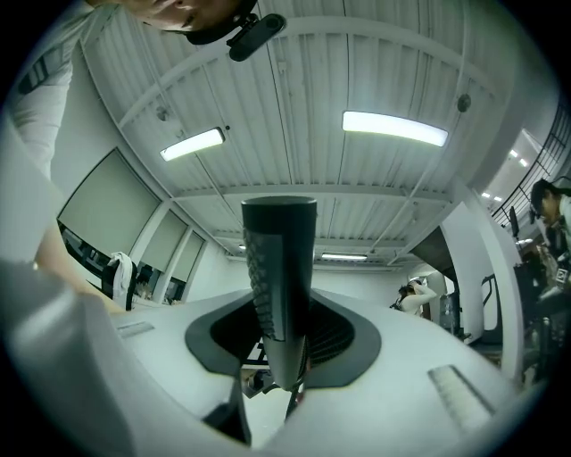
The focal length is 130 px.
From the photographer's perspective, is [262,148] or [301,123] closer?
[301,123]

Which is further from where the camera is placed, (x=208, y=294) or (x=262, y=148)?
(x=208, y=294)

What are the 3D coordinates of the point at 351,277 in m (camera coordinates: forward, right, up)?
(4.006, 2.135, -1.761)

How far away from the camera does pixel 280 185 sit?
211.2 centimetres

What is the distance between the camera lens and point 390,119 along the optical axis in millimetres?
827

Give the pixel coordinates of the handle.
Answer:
[277,268]

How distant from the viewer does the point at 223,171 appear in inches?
81.29

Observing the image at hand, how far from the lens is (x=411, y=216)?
2.16m

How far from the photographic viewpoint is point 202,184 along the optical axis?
7.761ft

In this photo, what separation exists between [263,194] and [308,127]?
1143 millimetres

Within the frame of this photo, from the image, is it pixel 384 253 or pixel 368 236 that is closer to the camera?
pixel 368 236

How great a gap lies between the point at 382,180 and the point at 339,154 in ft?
2.65

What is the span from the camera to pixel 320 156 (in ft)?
5.40

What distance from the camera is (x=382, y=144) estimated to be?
1.31 meters

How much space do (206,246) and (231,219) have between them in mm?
1531

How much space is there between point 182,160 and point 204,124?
0.93 m

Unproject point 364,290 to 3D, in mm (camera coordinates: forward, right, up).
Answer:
(3665, 2484, -2124)

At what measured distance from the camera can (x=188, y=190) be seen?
2.56m
